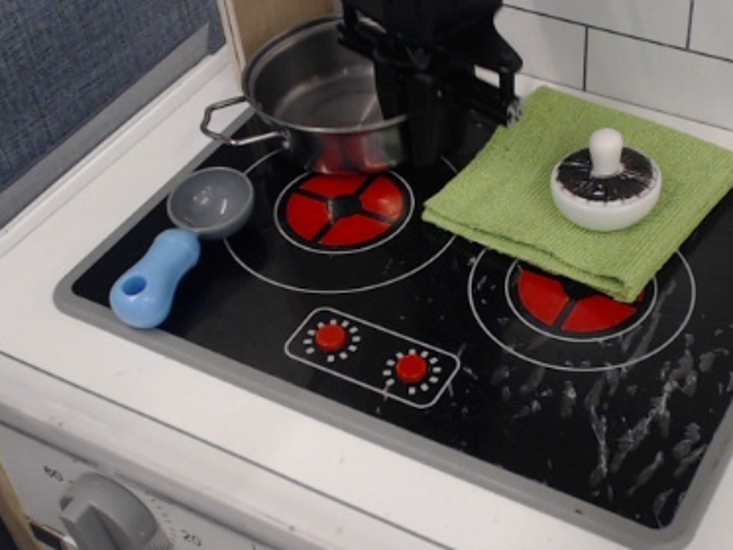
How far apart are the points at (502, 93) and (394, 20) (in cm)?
5.5
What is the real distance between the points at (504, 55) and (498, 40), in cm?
1.2
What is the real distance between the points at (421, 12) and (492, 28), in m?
0.031
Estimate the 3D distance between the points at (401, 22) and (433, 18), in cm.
1.7
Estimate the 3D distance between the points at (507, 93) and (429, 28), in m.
0.041
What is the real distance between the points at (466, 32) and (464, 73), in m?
0.018
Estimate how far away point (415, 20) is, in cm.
48.3
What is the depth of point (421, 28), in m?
0.483
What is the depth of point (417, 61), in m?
0.507
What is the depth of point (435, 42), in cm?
48.3
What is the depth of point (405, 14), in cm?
48.6
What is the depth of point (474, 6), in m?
0.496
